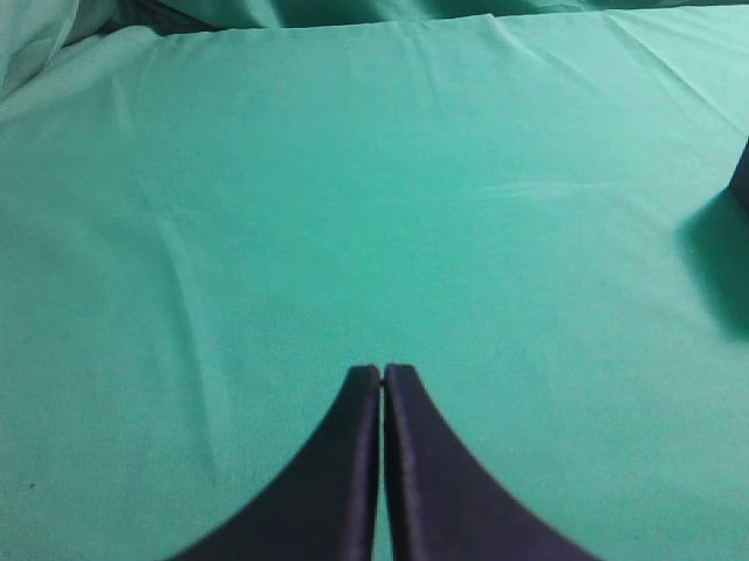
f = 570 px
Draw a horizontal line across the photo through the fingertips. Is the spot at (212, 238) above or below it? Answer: Above.
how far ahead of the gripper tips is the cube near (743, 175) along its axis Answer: 10.3 in.
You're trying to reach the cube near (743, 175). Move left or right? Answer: Right.
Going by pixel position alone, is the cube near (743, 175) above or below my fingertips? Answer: Above.
